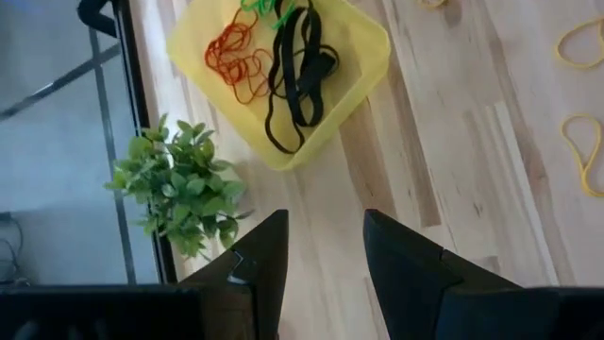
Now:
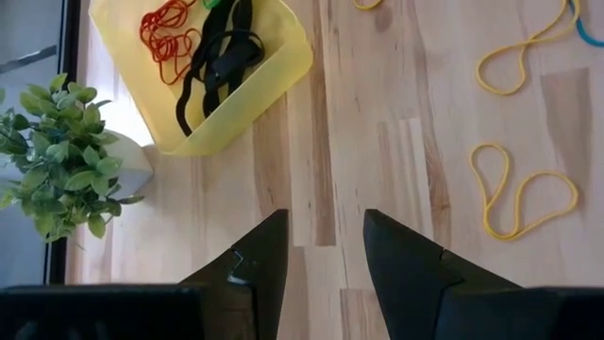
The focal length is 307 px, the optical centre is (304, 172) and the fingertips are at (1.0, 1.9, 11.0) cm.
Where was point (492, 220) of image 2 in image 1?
[591, 182]
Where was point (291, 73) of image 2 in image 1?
[372, 80]
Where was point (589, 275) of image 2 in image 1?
out of view
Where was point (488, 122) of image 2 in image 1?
[574, 95]
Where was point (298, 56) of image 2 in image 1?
[380, 66]
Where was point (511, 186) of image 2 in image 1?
out of view
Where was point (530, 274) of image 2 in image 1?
out of view
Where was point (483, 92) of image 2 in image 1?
[565, 68]
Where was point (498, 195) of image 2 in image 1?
[593, 160]
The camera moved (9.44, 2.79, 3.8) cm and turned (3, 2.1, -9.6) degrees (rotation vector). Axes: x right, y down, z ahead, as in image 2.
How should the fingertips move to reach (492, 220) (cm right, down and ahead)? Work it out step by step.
In image 1: (591, 182)
Lens distortion: small
Without the rotation = (591, 182) rotated by (-3, -2.1, 9.6) degrees = (566, 243)
Disparity in x = 566 − 492 = 74 px
Pixels from centre = 566 − 304 = 262 px
Depth = (focal length × move right − pixels from centre × move ahead) ÷ disparity = (307 × 9.44 − 262 × 3.8) ÷ 74 = (2898.08 − 995.6) ÷ 74 = 1902.48 ÷ 74 = 25.7 cm
Right of the camera ≈ 16.0 cm
Down from the camera ≈ 4.1 cm
From the fingertips = (right, down, depth) − fingertips = (16.0, 4.1, 25.7) − (1.0, 1.9, 11.0) = (15.0, 2.2, 14.7) cm
Would closing now pinch that exact spot? no
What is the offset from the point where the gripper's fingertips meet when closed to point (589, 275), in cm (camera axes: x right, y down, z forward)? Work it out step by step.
In image 1: out of view, so can't triangulate
Estimated depth ≈ 22.4 cm
Right of the camera ≈ 21.1 cm
Down from the camera ≈ 7.6 cm
From the fingertips = (right, down, depth) − fingertips = (21.1, 7.6, 22.4) − (1.0, 1.9, 11.0) = (20.1, 5.7, 11.4) cm
Would closing now pinch that exact spot? no
